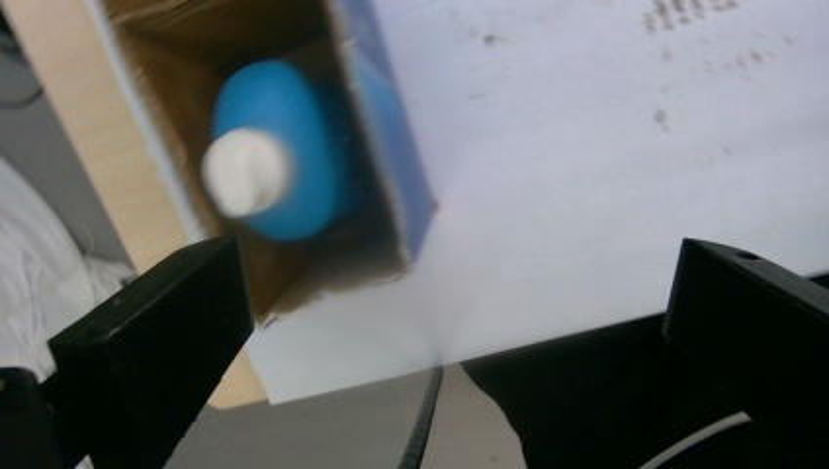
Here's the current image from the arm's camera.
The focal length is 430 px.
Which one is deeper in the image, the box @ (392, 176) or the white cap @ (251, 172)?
The box

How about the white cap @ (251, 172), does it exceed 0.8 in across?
Yep

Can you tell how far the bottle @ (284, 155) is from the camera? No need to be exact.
Roughly 7 in

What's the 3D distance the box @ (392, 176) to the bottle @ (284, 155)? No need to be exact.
Roughly 2 in

